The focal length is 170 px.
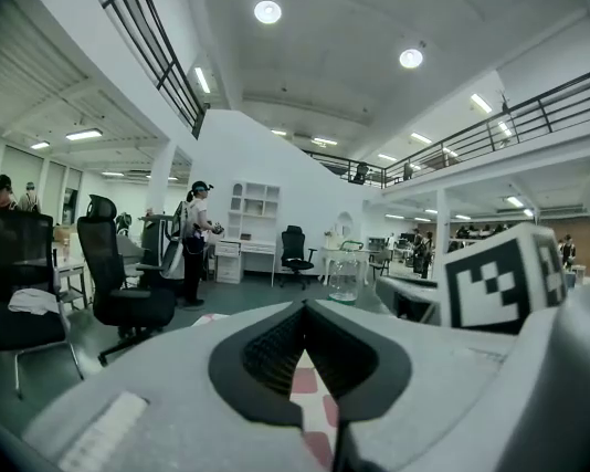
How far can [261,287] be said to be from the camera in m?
2.855

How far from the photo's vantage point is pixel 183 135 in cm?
251.0

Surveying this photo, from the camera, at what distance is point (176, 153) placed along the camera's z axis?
2.906m

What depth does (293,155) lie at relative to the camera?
337.4 centimetres

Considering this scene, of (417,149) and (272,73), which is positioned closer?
(272,73)

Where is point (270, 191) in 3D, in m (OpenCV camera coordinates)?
(-0.507, -0.885, 3.273)

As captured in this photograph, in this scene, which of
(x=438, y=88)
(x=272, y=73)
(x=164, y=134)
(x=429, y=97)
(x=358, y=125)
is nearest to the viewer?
(x=164, y=134)

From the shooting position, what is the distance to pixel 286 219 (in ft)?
11.230

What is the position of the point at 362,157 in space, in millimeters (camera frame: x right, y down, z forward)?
(3215, -3688, 7013)

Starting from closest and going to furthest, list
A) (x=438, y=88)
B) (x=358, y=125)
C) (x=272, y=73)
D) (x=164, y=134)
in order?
1. (x=164, y=134)
2. (x=438, y=88)
3. (x=272, y=73)
4. (x=358, y=125)

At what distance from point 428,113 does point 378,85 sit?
5.863ft

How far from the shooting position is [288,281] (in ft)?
11.077

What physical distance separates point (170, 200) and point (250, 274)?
405.4 centimetres

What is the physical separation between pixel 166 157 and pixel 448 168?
5.667 m

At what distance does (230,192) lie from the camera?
10.285 ft

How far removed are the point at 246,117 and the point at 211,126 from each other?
830 mm

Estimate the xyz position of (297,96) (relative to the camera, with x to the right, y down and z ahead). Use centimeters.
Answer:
(4.9, -505.3, 490.2)

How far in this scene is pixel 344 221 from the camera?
3.698 metres

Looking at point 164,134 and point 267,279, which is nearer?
point 164,134

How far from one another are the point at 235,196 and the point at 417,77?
19.242ft

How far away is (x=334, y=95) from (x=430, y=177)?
424.5 cm

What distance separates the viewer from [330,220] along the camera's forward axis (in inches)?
142.91
